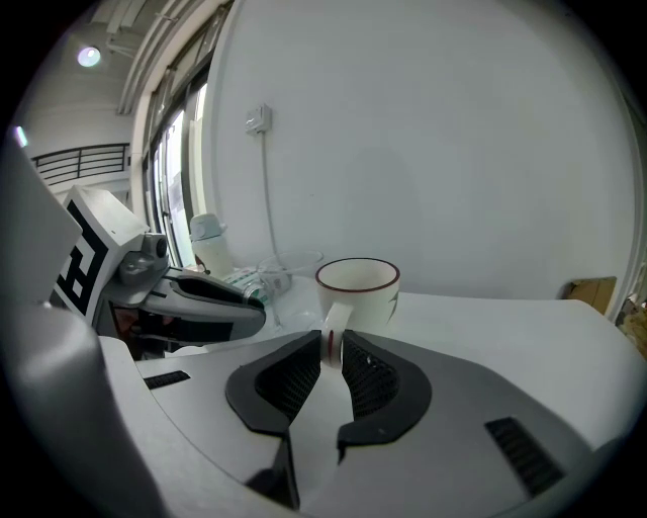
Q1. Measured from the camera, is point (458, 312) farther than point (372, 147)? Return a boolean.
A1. False

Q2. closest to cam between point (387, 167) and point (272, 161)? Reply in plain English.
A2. Point (387, 167) and point (272, 161) differ in depth, and the closer of them is point (387, 167).

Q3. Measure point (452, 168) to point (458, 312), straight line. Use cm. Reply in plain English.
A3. The vector from point (452, 168) to point (458, 312) has a length of 31.3cm.

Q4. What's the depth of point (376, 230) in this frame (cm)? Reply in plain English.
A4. As far as I can tell, point (376, 230) is 37.4cm from the camera.

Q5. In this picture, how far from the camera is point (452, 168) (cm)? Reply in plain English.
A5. Point (452, 168) lies at roughly 26.3cm from the camera.

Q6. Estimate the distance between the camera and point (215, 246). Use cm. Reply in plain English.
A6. In this image, the depth of point (215, 246) is roughly 28.7cm.

